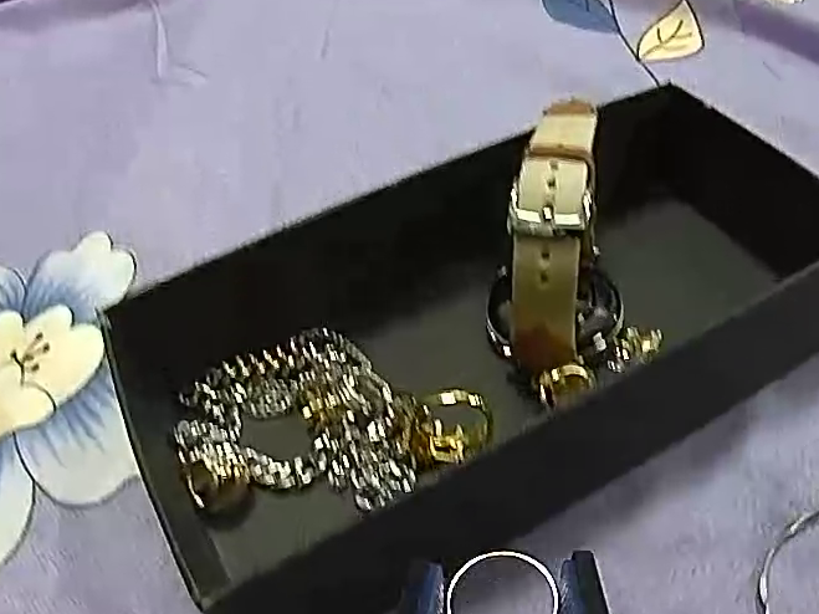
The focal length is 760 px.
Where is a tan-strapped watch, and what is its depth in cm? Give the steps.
Location: (551, 214)
Edges: (511, 236), (591, 238)
Size in the image = sqrt((591 - 511)**2 + (238 - 236)**2) = 80 px
True size ~ 1.9 cm
Depth = focal length * true size / size in the image = 760 * 1.9 / 80 = 18.1 cm
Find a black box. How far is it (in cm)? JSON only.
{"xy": [730, 254], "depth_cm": 24.5}
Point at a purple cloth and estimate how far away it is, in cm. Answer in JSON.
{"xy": [192, 85], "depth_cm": 31.6}
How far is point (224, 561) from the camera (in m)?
0.177
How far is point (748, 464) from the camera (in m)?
0.193
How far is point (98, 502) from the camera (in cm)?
18.6
